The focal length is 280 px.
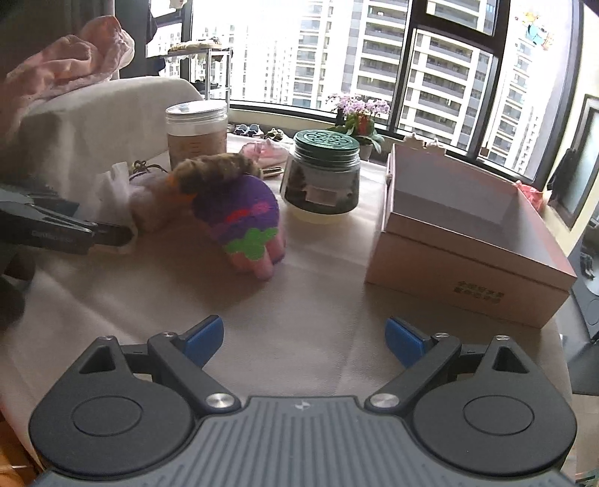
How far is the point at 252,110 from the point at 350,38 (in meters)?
1.058

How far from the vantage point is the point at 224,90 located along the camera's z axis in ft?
6.698

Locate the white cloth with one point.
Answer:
(112, 191)

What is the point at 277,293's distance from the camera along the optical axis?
0.681 ft

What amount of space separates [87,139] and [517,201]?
1.902ft

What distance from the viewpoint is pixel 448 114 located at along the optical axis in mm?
1771

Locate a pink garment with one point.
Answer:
[67, 63]

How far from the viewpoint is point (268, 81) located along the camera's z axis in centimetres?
207.7

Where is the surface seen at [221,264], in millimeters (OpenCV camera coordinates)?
(-70, 6, 227)

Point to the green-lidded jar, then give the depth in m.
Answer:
(323,175), 0.251 m

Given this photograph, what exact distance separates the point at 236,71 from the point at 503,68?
227.3cm

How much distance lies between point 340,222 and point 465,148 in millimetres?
2216

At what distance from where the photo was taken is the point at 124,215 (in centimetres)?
21.9

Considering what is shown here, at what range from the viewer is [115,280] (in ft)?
0.650

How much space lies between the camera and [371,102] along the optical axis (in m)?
1.641

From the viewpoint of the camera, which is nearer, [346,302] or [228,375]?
[228,375]

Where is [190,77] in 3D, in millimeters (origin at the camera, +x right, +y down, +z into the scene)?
(-1095, -1723, 2105)

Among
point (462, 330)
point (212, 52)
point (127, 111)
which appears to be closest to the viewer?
point (462, 330)

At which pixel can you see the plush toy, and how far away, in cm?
(239, 217), 22.1 cm

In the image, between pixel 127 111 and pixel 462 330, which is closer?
pixel 462 330

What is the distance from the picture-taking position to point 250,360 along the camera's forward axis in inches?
6.47

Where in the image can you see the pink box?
(467, 247)
